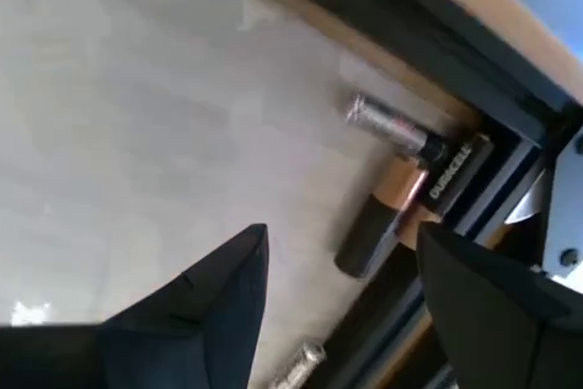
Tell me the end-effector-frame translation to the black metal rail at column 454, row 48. Right by 3.2 centimetres, then up by 5.0 centimetres, then forward by 2.7 centimetres
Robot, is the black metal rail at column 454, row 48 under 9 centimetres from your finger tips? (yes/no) Yes
